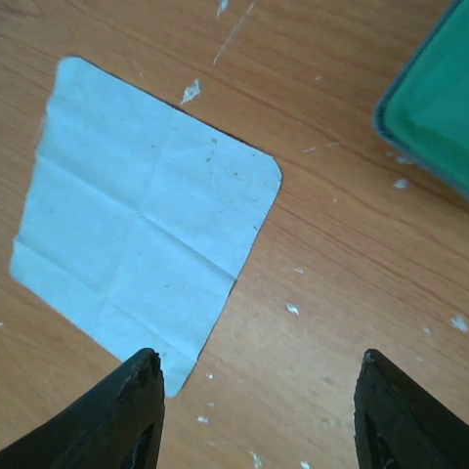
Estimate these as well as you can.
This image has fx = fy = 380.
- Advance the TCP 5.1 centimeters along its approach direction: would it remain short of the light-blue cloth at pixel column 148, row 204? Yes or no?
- Yes.
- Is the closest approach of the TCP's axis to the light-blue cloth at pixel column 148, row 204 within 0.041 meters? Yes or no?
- No.
